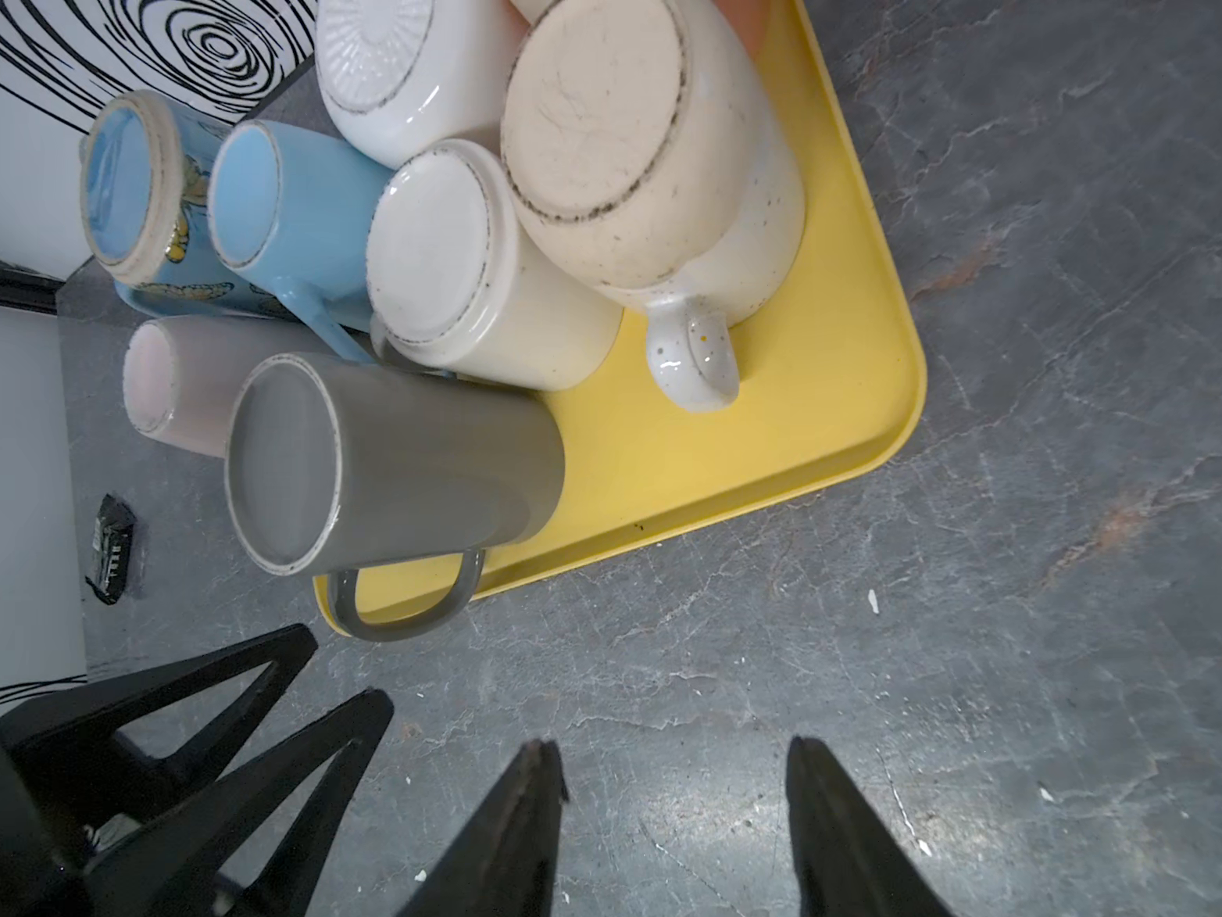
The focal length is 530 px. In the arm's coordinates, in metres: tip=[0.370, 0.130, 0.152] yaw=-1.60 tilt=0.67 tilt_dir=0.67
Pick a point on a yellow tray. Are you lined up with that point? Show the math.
Yellow tray: at (666, 471)
Where the gripper would land if lowered vertically: (821, 604)
Offset right in the image ≈ -0.071 m
Offset up in the image ≈ 0.052 m
Image right, in the arm's axes = (cos(yaw), sin(yaw)) = (cos(-1.60), sin(-1.60)) = (-0.029, -1.000)
Image up, in the arm's axes = (-sin(yaw), cos(yaw)) = (1.000, -0.029)
Move = offset right · image right + offset up · image up = -0.071 · (-0.029, -1.000) + 0.052 · (1.000, -0.029) = (0.054, 0.069) m
Goal = tip + move = (0.370, 0.130) + (0.054, 0.069) = (0.424, 0.199) m
Distance to move = √(0.054² + 0.069²) = 0.088 m
Lined up (within 0.02 m)? 0.088 ≥ 0.02, so no
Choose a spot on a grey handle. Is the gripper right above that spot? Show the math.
Grey handle: at (442, 614)
Where the gripper would land if lowered vertically: (821, 604)
Offset right in the image ≈ -0.183 m
Offset up in the image ≈ -0.015 m
Image right, in the arm's axes = (cos(yaw), sin(yaw)) = (cos(-1.60), sin(-1.60)) = (-0.029, -1.000)
Image up, in the arm's axes = (-sin(yaw), cos(yaw)) = (1.000, -0.029)
Move = offset right · image right + offset up · image up = -0.183 · (-0.029, -1.000) + (-0.015) · (1.000, -0.029) = (-0.010, 0.183) m
Goal = tip + move = (0.370, 0.130) + (-0.010, 0.183) = (0.360, 0.313) m
Distance to move = √((-0.010)² + 0.183²) = 0.183 m
Lined up (within 0.02 m)? 0.183 ≥ 0.02, so no
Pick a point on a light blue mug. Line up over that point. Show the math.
Light blue mug: at (151, 145)
Where the gripper would land if lowered vertically: (821, 604)
Offset right in the image ≈ -0.262 m
Offset up in the image ≈ 0.186 m
Image right, in the arm's axes = (cos(yaw), sin(yaw)) = (cos(-1.60), sin(-1.60)) = (-0.029, -1.000)
Image up, in the arm's axes = (-sin(yaw), cos(yaw)) = (1.000, -0.029)
Move = offset right · image right + offset up · image up = -0.262 · (-0.029, -1.000) + 0.186 · (1.000, -0.029) = (0.194, 0.257) m
Goal = tip + move = (0.370, 0.130) + (0.194, 0.257) = (0.564, 0.387) m
Distance to move = √(0.194² + 0.257²) = 0.322 m
Lined up before moving (within 0.02 m)? 0.322 ≥ 0.02, so no
